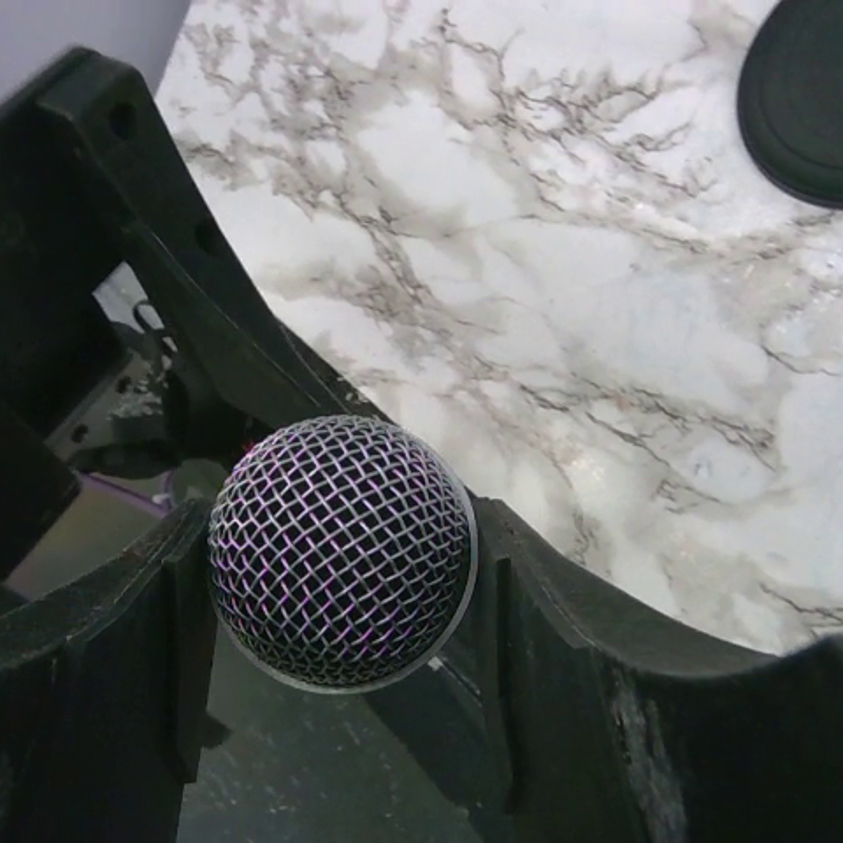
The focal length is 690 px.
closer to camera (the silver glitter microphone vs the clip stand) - The silver glitter microphone.
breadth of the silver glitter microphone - 47 mm.
